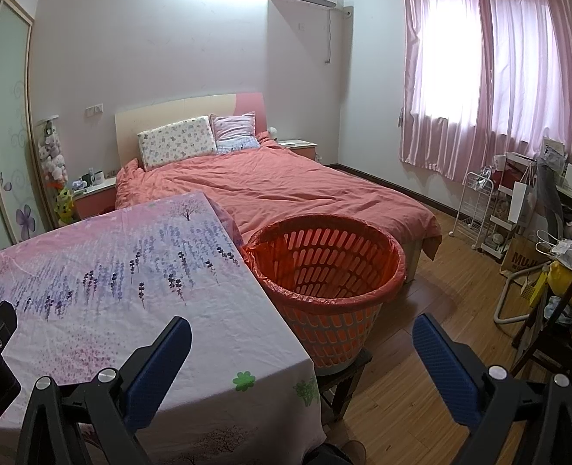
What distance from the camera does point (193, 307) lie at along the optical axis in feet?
1.048

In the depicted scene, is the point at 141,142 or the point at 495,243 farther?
the point at 141,142

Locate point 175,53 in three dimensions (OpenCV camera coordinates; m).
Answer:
(-1.056, -1.672, 1.921)

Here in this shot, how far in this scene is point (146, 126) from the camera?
2019 mm

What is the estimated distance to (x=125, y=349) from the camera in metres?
0.251

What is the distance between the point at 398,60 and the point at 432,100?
64.5cm

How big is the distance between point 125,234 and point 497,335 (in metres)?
1.604

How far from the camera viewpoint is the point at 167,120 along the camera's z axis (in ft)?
6.886

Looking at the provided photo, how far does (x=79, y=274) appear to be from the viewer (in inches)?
14.59

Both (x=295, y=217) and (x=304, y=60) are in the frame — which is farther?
(x=304, y=60)

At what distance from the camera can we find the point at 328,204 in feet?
4.128

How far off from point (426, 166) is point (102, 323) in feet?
8.972

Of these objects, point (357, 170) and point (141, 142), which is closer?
point (141, 142)

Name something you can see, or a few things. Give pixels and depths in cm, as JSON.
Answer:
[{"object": "bed", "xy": [287, 185], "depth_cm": 154.0}, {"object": "cluttered rack", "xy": [495, 207], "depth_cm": 154.3}, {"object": "orange basket", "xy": [326, 289], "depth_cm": 63.4}, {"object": "wooden floor", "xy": [412, 398], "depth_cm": 80.0}, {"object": "low dark stool", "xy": [343, 376], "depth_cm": 49.2}]

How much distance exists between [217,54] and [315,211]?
2.067m

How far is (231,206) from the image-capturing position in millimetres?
1246

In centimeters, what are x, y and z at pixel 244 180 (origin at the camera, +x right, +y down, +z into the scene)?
(-26.7, -33.3, 166.2)

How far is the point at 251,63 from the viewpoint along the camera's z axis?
92.53 inches
